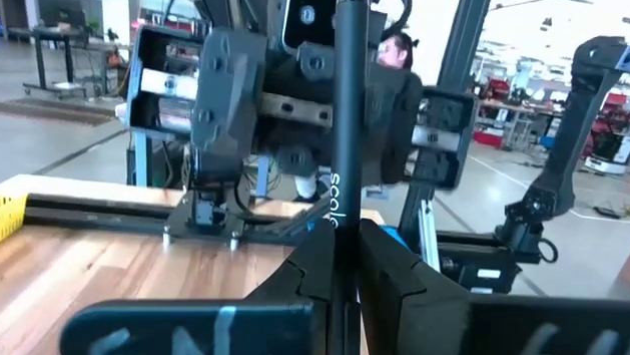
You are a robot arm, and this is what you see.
<question>I'm trying to figure out if the point at <275, 250> or the black pen near <345, 137> is closer to the camera. Which?</question>
<answer>the black pen near <345, 137></answer>
<question>For this image, determine the depth of the point at <508, 49>. Give it in inches. Round it. Spell it out.</question>
<answer>one hundred eighty inches</answer>
<question>Order the point at <109, 74> and the point at <569, 186> by distance to the camera: which is closest?</question>
<answer>the point at <569, 186></answer>
<question>Which one's further back, the point at <431, 258> or the point at <161, 132>?</question>
<answer>the point at <431, 258></answer>
<question>What distance is the point at <33, 138> from the camera at? Give it in inches. Round it. Spell it out.</question>
<answer>one hundred twenty-three inches</answer>
<question>Find the real distance, not the image one, between the black pen near <345, 137> and the point at <431, 258>. Give it in inches. Round it. Spell it out.</question>
<answer>nineteen inches</answer>
